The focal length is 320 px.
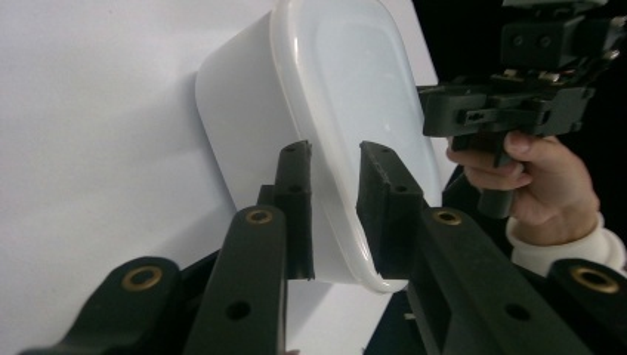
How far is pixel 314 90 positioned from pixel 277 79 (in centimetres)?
1.6

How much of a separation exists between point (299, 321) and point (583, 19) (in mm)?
264

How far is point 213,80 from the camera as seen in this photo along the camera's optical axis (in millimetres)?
132

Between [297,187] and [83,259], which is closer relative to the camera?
[297,187]

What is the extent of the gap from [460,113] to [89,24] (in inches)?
7.18

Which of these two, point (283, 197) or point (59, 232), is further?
point (59, 232)

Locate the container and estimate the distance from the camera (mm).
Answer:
[367, 98], 137 mm

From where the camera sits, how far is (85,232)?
0.340ft

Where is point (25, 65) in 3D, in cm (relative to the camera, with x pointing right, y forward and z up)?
(-9.0, 10.0, 3.5)

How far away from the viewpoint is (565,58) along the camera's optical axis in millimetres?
218

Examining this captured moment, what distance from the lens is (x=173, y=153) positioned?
13.3cm

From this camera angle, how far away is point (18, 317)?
0.289 ft

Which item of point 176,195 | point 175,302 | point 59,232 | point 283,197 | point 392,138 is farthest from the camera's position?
point 392,138

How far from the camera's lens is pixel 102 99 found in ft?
0.379

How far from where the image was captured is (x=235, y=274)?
0.181ft

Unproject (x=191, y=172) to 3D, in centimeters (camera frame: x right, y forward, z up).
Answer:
(-5.3, 13.8, 0.2)

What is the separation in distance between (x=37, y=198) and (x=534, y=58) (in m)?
0.291

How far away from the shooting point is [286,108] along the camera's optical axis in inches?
4.18
